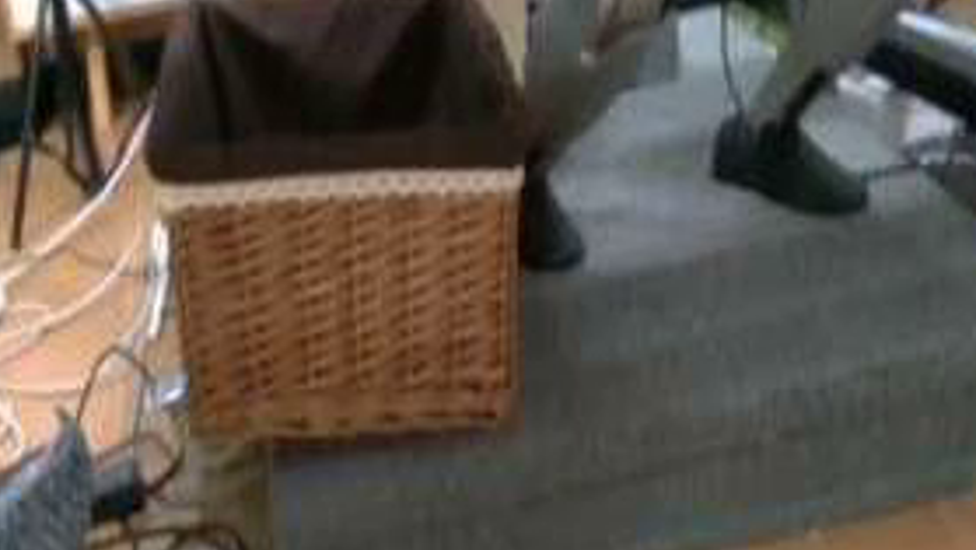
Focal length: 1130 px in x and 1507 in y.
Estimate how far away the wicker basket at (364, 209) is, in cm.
93.7
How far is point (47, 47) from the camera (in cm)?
227.2
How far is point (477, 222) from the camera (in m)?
0.959
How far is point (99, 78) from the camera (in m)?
2.260
